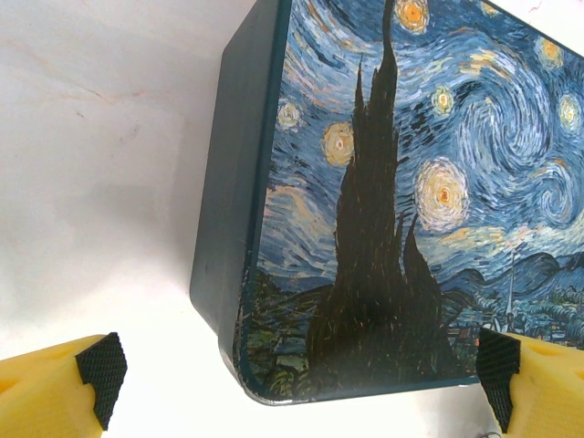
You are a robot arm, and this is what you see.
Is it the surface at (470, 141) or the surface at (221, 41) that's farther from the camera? The surface at (221, 41).
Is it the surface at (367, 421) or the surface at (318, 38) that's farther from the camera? The surface at (367, 421).
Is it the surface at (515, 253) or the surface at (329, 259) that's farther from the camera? The surface at (515, 253).
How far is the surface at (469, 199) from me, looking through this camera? 11.6 cm.
